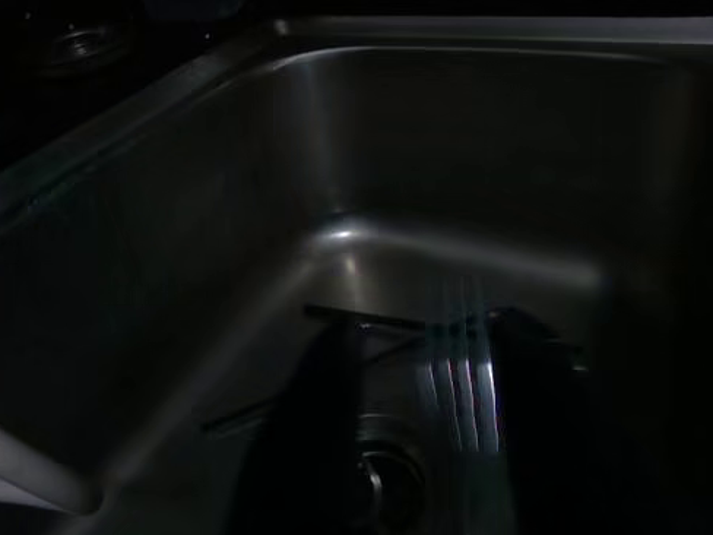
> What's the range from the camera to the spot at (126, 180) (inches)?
Roughly 15.2 inches.
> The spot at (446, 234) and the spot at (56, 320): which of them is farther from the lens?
The spot at (446, 234).
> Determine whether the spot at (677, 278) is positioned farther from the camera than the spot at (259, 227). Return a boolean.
False
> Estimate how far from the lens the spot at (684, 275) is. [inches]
Roughly 16.2 inches.
